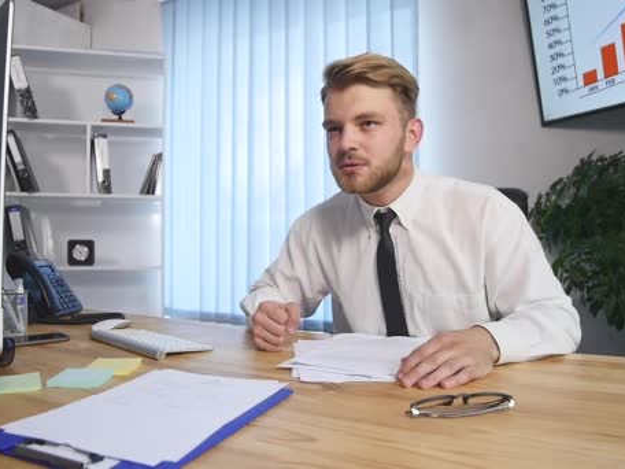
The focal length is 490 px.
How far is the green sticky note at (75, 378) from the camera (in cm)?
71.7
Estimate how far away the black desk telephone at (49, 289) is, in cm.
127.0
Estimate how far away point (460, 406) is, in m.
0.568
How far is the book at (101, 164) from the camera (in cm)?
280.7
